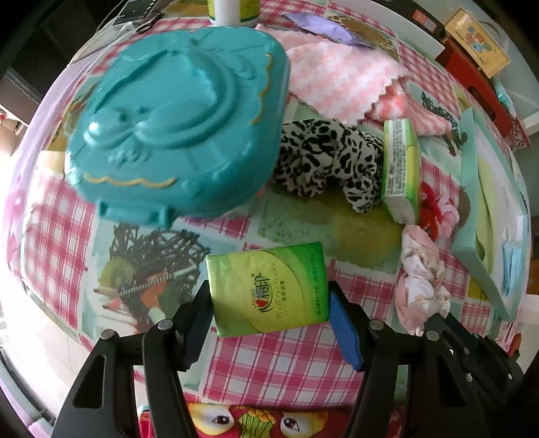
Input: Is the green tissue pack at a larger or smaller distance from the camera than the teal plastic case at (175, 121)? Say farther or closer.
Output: Farther
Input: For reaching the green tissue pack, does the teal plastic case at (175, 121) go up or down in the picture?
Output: Down
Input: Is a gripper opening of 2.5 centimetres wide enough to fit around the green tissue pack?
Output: No
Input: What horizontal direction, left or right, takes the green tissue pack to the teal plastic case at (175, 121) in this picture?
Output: Left
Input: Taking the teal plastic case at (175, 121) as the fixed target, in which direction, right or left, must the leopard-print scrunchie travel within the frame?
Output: Left
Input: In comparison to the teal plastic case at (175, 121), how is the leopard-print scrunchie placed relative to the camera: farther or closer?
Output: Farther
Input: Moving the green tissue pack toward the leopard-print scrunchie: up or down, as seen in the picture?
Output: Up
